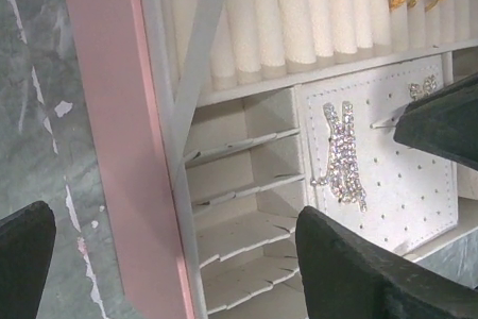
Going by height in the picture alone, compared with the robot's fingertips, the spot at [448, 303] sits lower.
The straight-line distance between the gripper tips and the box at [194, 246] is 0.8 inches.
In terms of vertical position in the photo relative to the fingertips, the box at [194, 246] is further down.
